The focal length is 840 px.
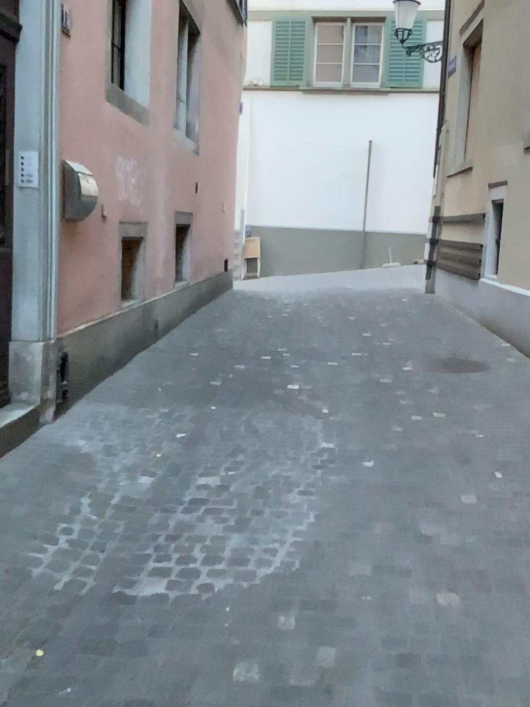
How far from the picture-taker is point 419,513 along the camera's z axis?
3682 millimetres

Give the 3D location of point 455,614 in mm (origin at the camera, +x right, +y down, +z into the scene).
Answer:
(636, 876, 2798)

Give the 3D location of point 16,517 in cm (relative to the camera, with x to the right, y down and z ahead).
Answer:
(-101, 66, 344)

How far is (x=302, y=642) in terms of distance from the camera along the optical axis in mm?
2631

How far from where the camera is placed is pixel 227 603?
288 cm

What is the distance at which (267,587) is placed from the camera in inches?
118

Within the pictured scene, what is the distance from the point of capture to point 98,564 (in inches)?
124

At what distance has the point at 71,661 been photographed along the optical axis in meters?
2.52

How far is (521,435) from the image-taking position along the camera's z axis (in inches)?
193

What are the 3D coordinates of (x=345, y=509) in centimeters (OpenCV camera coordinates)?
(36, 69, 373)

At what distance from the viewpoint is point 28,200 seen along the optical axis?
15.0 ft

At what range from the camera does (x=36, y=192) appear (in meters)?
4.65
